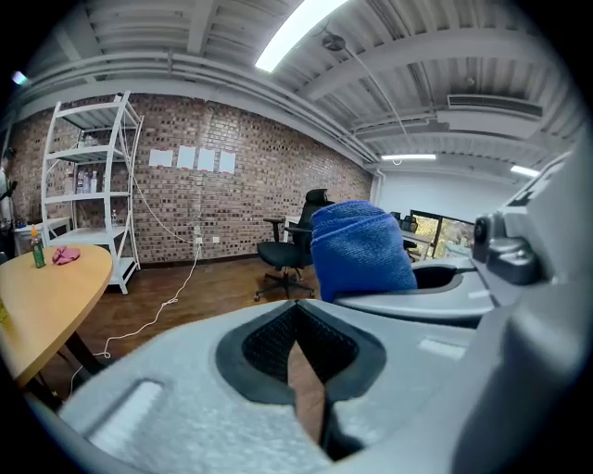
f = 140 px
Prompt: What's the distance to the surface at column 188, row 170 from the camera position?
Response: The camera is separated from the surface at column 188, row 170 by 1.475 meters.

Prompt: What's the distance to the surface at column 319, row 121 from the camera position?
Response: The camera is separated from the surface at column 319, row 121 by 2.051 meters.

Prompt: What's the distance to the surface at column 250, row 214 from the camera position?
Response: The camera is separated from the surface at column 250, row 214 by 2.175 meters.

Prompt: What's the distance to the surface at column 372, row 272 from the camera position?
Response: The camera is separated from the surface at column 372, row 272 by 0.088 meters.

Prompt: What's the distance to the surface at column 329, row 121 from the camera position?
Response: The camera is separated from the surface at column 329, row 121 by 2.051 meters.

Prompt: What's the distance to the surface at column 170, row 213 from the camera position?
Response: The camera is separated from the surface at column 170, row 213 by 1.467 meters.

